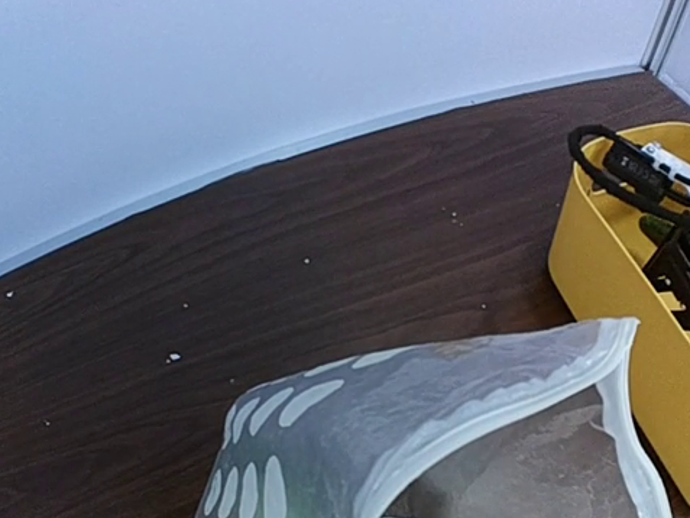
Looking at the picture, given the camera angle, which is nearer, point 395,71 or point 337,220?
point 337,220

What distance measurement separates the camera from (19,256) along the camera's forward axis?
0.445 m

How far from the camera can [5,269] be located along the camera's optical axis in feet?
1.427

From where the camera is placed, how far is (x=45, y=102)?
0.367 metres

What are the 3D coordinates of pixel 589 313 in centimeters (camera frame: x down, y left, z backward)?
(3.9, -18.8, -34.1)

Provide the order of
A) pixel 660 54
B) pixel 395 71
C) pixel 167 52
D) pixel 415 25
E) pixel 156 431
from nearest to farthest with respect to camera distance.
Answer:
pixel 156 431 < pixel 167 52 < pixel 415 25 < pixel 395 71 < pixel 660 54

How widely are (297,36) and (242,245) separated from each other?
0.207m

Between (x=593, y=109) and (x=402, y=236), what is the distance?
13.47 inches

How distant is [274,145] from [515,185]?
0.260 meters

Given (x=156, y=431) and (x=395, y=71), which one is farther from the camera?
(x=395, y=71)

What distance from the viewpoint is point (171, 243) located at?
43.9 centimetres

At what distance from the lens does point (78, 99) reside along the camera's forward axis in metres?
0.383

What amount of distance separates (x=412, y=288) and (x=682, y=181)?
0.229 metres

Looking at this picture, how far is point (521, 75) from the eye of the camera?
1.934 feet

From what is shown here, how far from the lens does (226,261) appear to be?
42.3 centimetres

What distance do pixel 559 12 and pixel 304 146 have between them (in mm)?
370

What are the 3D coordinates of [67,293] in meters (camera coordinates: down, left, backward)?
(0.027, 0.264, -0.411)

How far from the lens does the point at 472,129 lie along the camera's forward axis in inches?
20.56

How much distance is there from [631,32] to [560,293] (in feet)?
1.652

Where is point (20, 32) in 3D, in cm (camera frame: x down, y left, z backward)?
(-19.3, 26.5, -31.3)

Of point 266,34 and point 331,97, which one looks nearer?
point 266,34

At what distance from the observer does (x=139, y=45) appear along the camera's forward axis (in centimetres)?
37.6

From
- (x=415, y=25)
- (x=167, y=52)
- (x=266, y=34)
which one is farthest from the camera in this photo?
(x=415, y=25)
